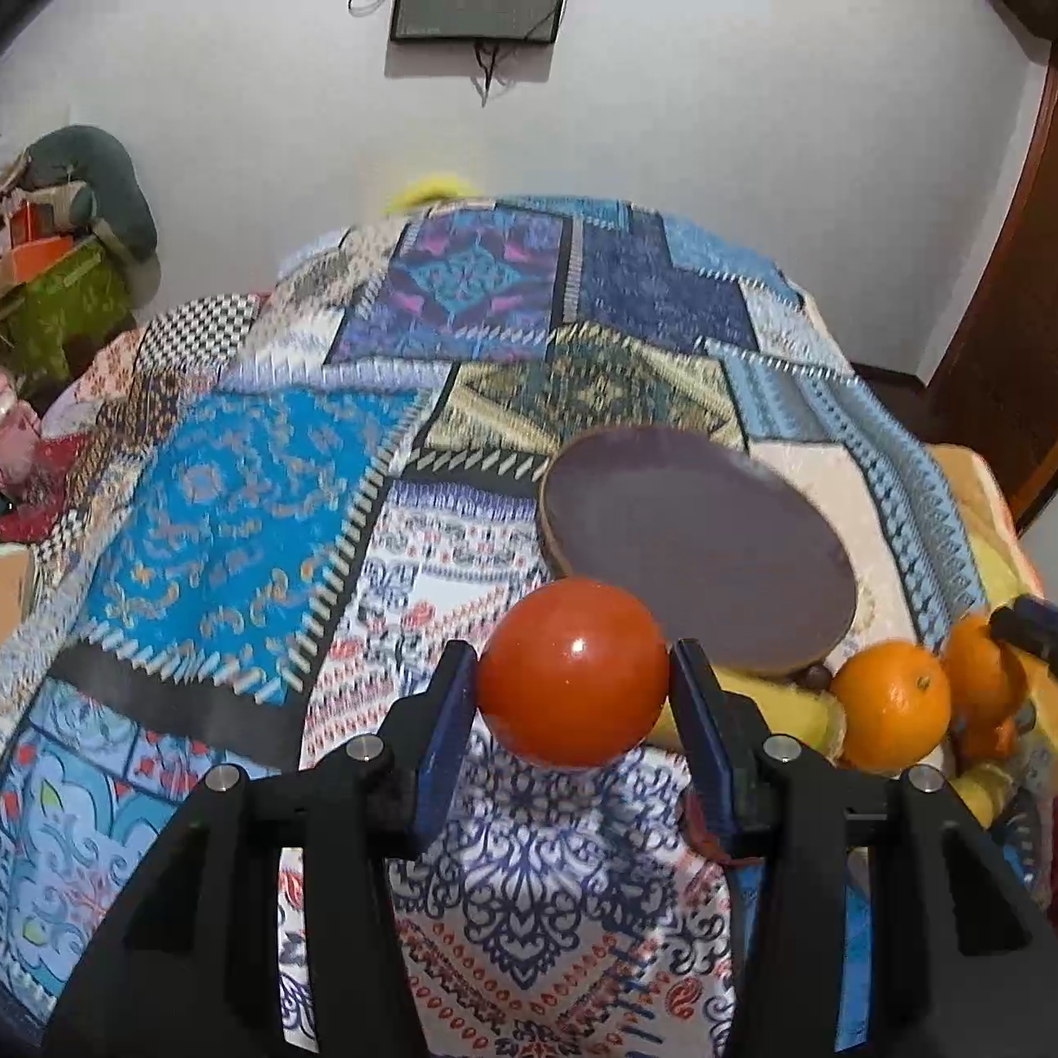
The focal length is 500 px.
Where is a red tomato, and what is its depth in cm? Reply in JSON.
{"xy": [572, 681], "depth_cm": 10.0}
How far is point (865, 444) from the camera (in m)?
0.38
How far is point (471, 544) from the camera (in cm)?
25.6
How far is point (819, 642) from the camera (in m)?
0.23
